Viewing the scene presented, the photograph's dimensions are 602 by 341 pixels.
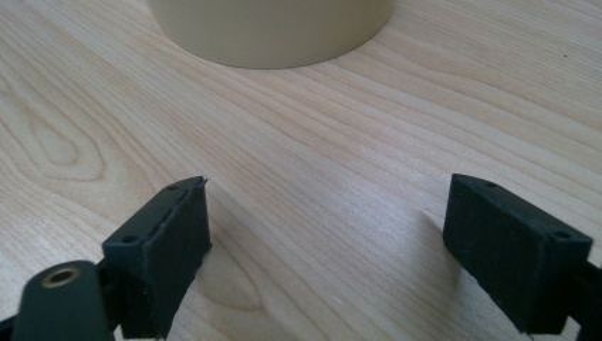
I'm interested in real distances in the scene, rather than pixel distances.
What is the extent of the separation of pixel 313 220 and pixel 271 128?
0.042 m

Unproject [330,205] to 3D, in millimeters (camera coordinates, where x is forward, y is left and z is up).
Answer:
(108, -10, -12)

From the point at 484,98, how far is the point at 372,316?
101 mm

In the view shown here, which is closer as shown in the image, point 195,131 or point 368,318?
point 368,318

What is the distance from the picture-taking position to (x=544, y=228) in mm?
59

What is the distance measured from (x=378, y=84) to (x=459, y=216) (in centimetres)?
7.3

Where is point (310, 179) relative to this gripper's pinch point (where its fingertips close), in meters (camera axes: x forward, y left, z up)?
(0.000, 0.005, 0.003)

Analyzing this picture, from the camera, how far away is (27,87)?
13.6 centimetres

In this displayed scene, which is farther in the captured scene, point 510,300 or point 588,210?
point 588,210

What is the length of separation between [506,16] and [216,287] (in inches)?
7.30

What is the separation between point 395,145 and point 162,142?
0.091m

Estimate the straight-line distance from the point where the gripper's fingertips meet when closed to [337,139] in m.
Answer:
0.021

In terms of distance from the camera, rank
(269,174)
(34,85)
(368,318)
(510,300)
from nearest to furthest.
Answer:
(510,300)
(368,318)
(269,174)
(34,85)

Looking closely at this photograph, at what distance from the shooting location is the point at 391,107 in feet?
0.422

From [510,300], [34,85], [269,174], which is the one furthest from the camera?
[34,85]

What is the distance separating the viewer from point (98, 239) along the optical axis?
0.102 metres

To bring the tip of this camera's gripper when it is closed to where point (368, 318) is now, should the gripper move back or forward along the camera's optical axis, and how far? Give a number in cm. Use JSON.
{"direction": "back", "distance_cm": 2.2}

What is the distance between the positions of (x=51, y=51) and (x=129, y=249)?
0.146 m

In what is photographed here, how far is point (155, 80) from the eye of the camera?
13.7cm

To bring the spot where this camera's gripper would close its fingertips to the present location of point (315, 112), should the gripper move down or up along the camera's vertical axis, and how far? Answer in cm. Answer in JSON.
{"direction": "up", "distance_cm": 3.0}

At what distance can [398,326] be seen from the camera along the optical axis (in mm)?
89

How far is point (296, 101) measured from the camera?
0.131 meters

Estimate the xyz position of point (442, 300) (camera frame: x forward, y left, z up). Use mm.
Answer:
(92, -43, -39)

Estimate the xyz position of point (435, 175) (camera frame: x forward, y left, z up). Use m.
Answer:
(0.113, -0.049, -0.002)

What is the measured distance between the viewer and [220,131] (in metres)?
0.123

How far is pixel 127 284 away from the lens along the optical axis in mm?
57

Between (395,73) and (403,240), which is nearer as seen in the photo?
(403,240)
